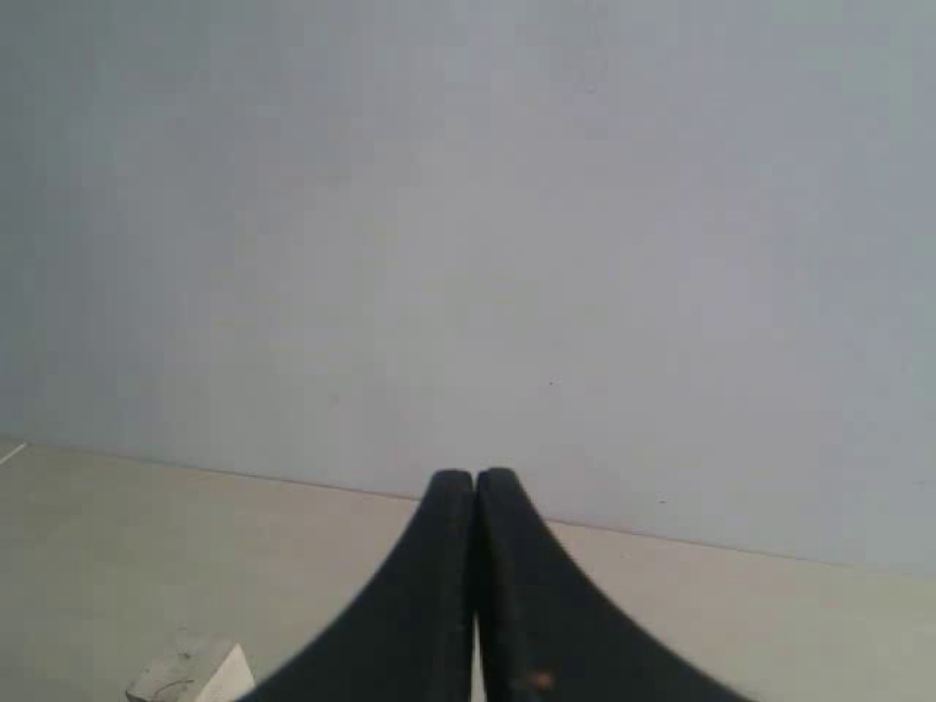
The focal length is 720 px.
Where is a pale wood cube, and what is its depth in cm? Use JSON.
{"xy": [190, 670], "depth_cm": 37.5}
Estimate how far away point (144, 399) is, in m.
0.872
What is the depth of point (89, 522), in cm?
85.0
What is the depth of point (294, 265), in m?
0.690
